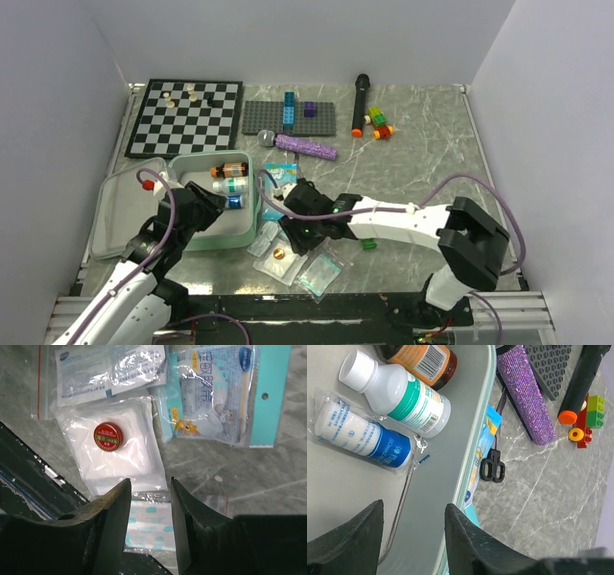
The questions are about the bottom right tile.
How wide does the hand have to open to take the white bottle located at [398, 392] in inches? 1.7
Check the length of the white bottle located at [398, 392]. I need it in inches. 4.0
Give the 3D distance separating the medicine kit located at [478, 415] and the white bottle located at [398, 392]. I need it in inches. 2.9
